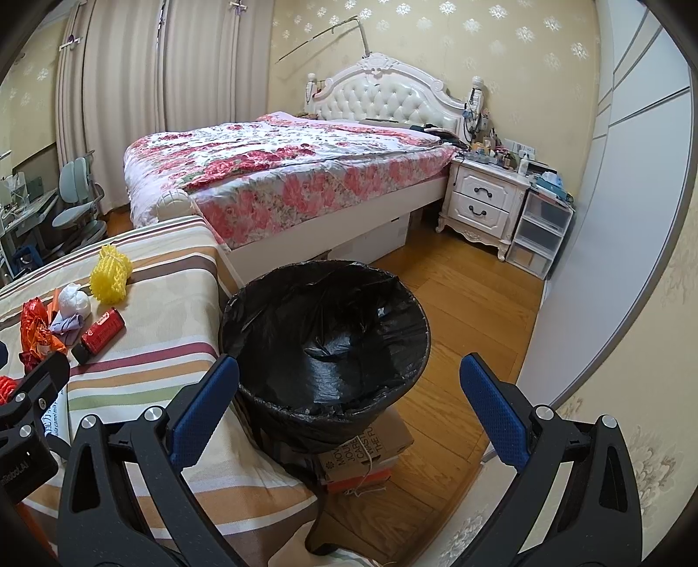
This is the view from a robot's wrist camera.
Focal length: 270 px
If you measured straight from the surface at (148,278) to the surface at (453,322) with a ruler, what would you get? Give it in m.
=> It comes to 1.138 metres.
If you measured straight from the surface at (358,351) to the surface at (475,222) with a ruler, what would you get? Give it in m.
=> It comes to 1.516 metres.
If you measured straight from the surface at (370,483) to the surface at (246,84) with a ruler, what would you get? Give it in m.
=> It comes to 3.535 metres.
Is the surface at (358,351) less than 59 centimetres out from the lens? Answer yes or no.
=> yes
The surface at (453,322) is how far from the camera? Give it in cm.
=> Maybe 113.4 centimetres.
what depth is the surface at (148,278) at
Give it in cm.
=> About 26.8 centimetres.
